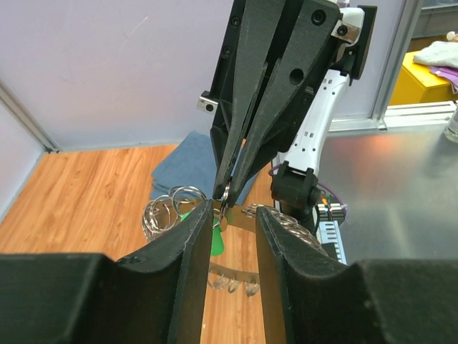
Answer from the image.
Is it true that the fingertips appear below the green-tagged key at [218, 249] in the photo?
no

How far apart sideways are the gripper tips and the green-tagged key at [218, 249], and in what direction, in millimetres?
8 mm left

